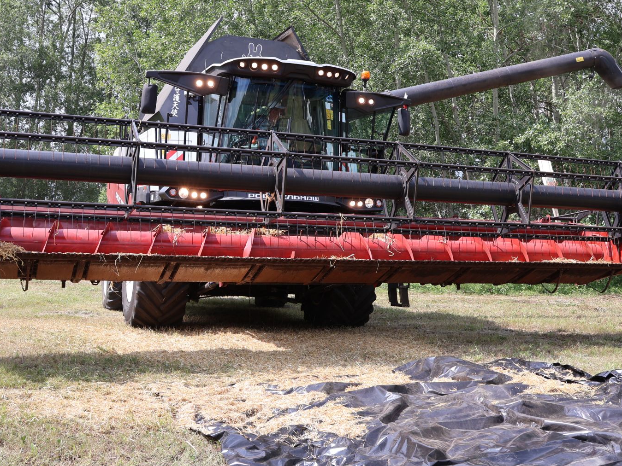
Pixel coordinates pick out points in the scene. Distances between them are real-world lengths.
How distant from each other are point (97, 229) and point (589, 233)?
625cm

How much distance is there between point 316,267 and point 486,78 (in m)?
6.26

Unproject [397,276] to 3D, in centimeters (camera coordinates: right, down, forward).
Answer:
(88, 45, 714)

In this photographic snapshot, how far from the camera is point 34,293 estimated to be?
13864 mm

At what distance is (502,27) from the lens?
74.3 ft

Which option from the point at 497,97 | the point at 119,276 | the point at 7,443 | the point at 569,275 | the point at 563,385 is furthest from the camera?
the point at 497,97

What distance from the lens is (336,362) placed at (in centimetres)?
659

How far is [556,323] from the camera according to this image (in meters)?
10.4

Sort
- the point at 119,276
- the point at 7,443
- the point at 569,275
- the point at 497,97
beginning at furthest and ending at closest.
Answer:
the point at 497,97 > the point at 569,275 > the point at 119,276 > the point at 7,443

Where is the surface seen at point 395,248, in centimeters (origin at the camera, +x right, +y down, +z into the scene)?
(84, 15, 692)

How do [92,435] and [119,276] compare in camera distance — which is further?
[119,276]

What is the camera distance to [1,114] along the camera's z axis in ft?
21.2

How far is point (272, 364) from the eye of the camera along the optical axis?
6453 mm

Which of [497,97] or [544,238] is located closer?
[544,238]

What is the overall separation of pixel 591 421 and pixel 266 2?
22.1m

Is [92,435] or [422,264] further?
[422,264]

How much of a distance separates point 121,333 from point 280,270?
2367 mm

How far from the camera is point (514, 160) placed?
8.06 m

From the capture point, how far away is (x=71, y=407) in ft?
15.8

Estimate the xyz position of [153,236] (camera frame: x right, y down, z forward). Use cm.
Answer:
(-139, 3, 627)

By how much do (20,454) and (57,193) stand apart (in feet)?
102

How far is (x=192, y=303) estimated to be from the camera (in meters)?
13.0

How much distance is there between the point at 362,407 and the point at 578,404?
1.39 m
